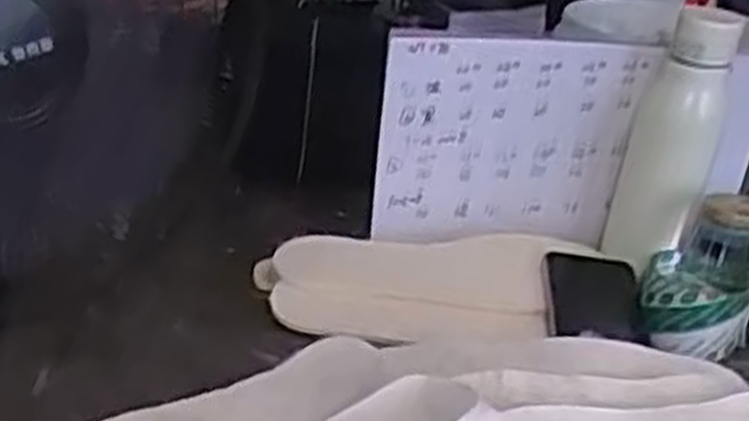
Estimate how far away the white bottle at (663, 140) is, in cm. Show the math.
Opposite edges: (710, 7), (637, 275)
Real size ≈ 21.7 cm
Apparent size = √((710 − 637)² + (275 − 7)²) = 278 px
Focal length ≈ 1020 px
Depth = focal length × real size / apparent size = 1020 × 21.7 / 278 = 79.6 cm
